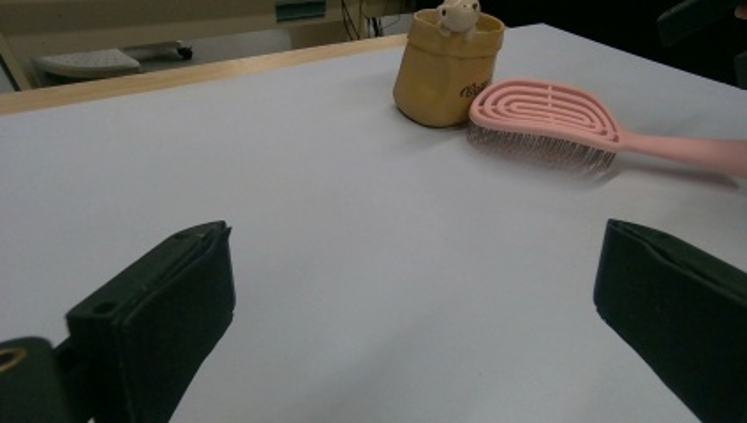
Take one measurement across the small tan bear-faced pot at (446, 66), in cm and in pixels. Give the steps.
True span ≈ 7.3 cm
Edges: (431, 125), (456, 31)
Span in pixels = √((456 - 431)² + (125 - 31)²) = 97 px
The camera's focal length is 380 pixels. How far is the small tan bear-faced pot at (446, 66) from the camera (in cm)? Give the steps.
Depth = focal length · true span / span in pixels = 380 · 7.3 / 97 = 28.6 cm
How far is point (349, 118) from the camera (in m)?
0.33
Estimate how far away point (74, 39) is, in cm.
110.7
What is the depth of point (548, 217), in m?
0.25
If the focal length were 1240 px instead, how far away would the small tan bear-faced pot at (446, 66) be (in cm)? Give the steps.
Depth = focal length · true span / span in pixels = 1240 · 7.3 / 97 = 93.3 cm
